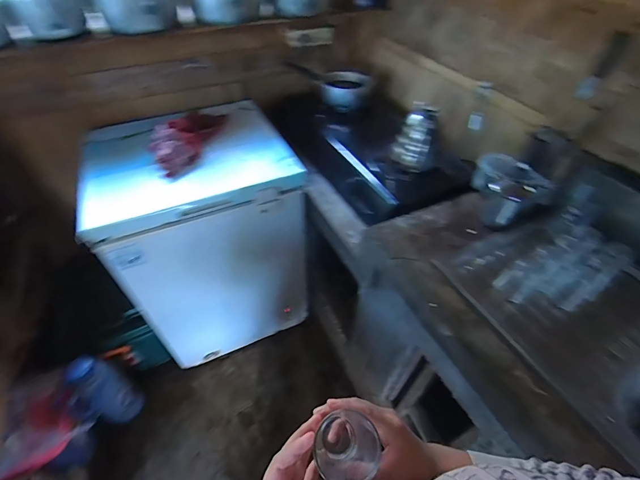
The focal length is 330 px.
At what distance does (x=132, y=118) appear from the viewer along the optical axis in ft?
3.904

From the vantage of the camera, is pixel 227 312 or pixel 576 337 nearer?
pixel 576 337

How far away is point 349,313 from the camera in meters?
1.419

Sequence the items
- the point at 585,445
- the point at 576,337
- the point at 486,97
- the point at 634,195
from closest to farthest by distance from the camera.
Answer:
1. the point at 585,445
2. the point at 576,337
3. the point at 634,195
4. the point at 486,97

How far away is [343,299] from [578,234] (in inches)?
35.53

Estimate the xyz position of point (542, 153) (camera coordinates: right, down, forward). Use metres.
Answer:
(0.571, -0.223, 0.847)

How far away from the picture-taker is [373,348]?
1039mm

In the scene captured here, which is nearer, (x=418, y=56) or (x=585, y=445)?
(x=585, y=445)

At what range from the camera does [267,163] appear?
95.5 centimetres

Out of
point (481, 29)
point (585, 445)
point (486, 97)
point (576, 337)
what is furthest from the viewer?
point (481, 29)

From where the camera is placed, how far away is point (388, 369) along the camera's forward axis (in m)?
1.005

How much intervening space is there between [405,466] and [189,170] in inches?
34.00

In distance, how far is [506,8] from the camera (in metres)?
0.854

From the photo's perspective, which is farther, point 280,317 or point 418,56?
point 280,317

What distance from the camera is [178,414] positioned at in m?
1.266

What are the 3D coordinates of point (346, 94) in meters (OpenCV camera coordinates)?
(0.094, -0.518, 1.174)

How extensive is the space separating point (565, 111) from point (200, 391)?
4.984 ft

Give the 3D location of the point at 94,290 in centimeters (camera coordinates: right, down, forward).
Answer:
(-93.4, 20.7, 136.3)

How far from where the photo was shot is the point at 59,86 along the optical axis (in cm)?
102.9

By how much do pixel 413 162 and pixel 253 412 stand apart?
108.5 cm

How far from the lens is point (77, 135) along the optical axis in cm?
114.7

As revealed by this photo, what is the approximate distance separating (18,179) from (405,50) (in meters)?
1.418

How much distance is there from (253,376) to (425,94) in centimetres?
130.8
